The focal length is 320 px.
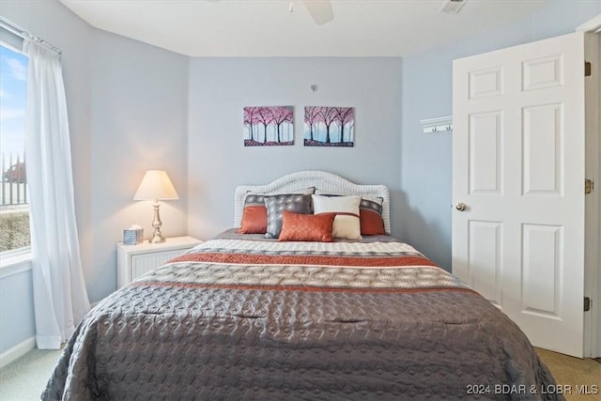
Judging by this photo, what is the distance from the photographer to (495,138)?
2449 millimetres

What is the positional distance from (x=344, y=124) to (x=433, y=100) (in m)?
0.91

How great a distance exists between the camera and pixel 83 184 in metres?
2.83

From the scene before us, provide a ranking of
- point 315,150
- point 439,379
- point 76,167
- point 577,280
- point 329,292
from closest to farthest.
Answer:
point 439,379, point 329,292, point 577,280, point 76,167, point 315,150

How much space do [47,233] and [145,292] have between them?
148 centimetres

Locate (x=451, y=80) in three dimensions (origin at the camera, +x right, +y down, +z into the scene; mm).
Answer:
(1446, -1153, 3037)

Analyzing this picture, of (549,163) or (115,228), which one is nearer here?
(549,163)

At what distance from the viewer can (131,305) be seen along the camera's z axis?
127cm

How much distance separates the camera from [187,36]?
300 centimetres

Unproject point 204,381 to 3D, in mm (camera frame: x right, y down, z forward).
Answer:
(-344, 648, 1132)

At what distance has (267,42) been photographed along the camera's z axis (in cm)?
311

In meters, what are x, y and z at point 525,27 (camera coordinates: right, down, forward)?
(1.83, -1.40, 2.57)

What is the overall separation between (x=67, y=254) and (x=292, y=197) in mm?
1859

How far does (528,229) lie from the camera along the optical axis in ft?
7.62

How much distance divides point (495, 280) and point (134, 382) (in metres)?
2.50

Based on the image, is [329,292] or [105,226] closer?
[329,292]

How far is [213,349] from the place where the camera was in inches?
45.0

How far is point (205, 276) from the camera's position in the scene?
1562mm

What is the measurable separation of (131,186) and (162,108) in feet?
2.87

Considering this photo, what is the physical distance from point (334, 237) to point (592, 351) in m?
1.92

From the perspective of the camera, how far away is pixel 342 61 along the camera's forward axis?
3.42m

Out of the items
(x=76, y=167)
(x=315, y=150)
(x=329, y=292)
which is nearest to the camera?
(x=329, y=292)

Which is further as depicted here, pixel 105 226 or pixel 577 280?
pixel 105 226
